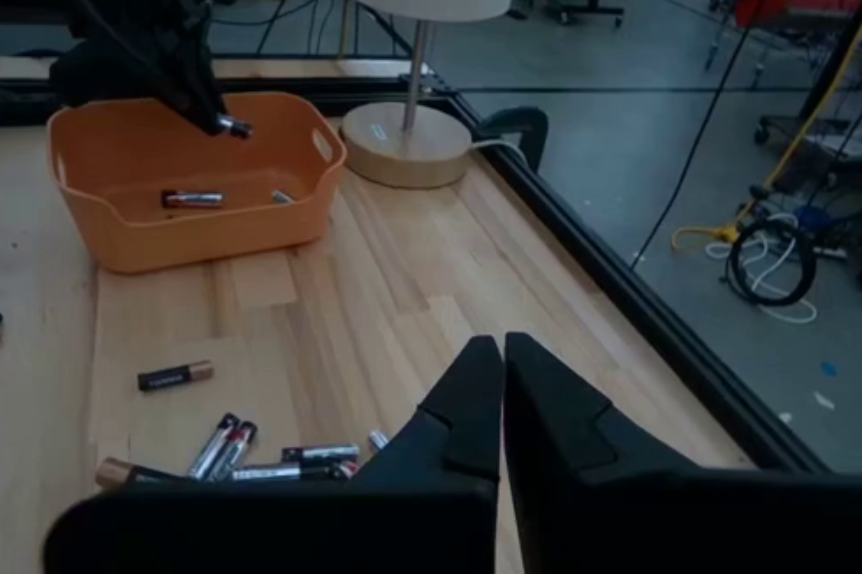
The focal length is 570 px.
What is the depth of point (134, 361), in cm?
36.1
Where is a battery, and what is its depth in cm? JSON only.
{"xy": [201, 467], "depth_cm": 30.6}
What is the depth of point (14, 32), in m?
0.762
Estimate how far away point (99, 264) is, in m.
0.425
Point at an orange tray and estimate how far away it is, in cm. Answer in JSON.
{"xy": [131, 152], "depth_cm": 48.5}
